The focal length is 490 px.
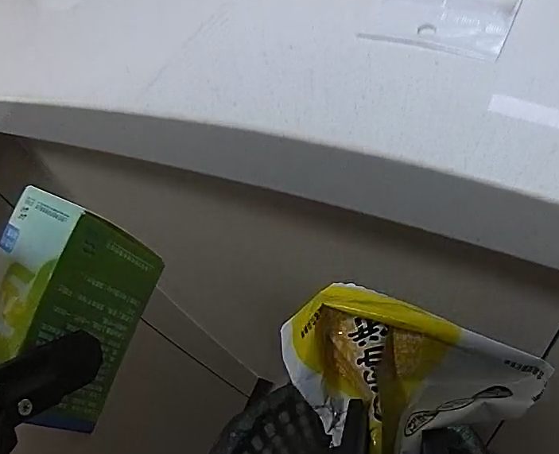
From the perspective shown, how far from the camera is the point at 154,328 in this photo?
0.607 metres

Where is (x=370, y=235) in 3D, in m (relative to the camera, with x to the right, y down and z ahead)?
(0.044, 0.004, 0.239)

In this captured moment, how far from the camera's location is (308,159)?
0.571ft

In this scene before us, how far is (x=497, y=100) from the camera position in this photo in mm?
154

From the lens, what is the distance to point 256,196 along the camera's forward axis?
263 mm

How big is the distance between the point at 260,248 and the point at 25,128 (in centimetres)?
18.1

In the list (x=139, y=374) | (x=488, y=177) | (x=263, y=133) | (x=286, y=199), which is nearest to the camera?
(x=488, y=177)

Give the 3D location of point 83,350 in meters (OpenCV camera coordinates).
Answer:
(-0.066, 0.037, 0.149)

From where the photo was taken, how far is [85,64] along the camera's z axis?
0.255 metres

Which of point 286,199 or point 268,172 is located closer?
point 268,172

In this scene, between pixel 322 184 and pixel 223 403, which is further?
pixel 223 403

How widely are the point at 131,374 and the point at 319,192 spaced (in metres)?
0.486

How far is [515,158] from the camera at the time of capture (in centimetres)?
13.9

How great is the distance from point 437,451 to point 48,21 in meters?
0.387

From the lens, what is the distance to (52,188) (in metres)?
0.424

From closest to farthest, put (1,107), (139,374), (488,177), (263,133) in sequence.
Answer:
(488,177) < (263,133) < (1,107) < (139,374)

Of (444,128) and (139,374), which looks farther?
(139,374)

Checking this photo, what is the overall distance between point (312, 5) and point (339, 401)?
18.3cm

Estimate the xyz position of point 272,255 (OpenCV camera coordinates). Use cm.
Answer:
(-0.5, 1.8, 32.2)

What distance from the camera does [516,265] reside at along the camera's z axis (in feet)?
0.650

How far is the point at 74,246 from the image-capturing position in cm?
14.7

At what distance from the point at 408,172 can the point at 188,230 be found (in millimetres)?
235
